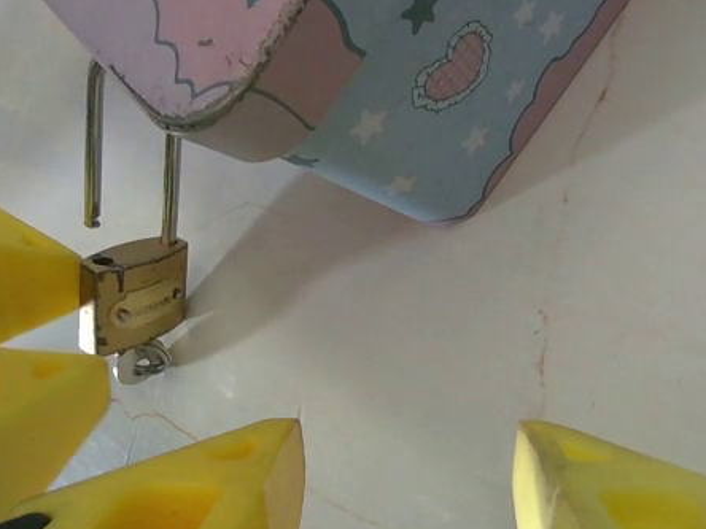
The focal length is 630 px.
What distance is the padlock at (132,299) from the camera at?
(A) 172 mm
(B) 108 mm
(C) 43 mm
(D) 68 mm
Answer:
(A)
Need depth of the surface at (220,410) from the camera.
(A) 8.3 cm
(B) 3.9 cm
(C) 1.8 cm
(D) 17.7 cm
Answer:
(D)
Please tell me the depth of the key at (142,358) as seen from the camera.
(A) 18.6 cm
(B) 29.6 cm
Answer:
(A)
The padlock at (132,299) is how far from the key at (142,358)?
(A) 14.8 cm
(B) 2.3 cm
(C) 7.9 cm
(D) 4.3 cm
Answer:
(B)
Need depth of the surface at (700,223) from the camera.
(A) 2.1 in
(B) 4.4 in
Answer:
(B)
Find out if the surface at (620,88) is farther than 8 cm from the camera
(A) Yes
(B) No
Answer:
(A)
